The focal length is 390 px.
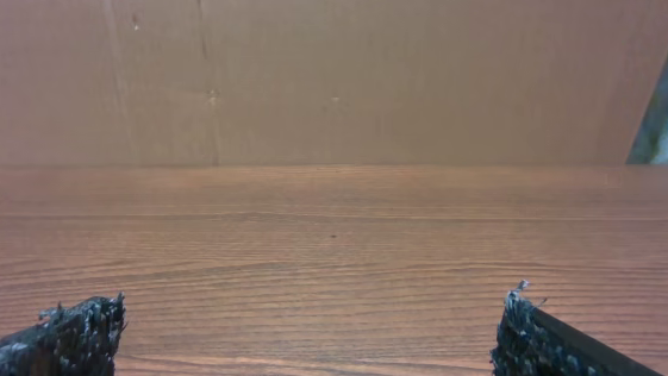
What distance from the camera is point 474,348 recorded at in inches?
12.37

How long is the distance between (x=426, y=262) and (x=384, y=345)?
0.121m

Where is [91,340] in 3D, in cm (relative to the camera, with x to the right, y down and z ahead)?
(-5.2, 3.3, 8.1)

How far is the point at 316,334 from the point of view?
0.324 m

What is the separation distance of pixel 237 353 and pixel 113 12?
511mm

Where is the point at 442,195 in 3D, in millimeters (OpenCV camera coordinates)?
(149, 10, 545)

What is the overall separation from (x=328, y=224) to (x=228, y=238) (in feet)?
0.395

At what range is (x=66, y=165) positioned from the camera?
2.081 feet

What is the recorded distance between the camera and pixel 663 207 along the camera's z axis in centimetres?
51.8

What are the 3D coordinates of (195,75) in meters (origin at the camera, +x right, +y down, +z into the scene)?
(-0.212, -0.172, 0.575)

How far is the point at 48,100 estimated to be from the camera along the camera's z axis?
58.9cm

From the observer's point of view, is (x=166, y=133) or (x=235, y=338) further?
(x=166, y=133)

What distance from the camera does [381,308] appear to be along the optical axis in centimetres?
35.2

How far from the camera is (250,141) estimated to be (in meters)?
0.622

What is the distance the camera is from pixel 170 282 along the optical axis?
1.235 feet

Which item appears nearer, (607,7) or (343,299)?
(343,299)

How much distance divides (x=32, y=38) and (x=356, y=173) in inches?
20.99

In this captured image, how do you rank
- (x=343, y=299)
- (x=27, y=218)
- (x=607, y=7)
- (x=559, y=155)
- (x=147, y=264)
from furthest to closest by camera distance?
(x=559, y=155), (x=607, y=7), (x=27, y=218), (x=147, y=264), (x=343, y=299)

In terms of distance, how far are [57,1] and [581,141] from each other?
2.715 ft

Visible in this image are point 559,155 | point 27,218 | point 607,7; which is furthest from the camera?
point 559,155

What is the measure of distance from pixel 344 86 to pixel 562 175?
0.358 meters

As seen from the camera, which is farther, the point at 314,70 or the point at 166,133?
the point at 166,133

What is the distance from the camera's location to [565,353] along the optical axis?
0.248 feet
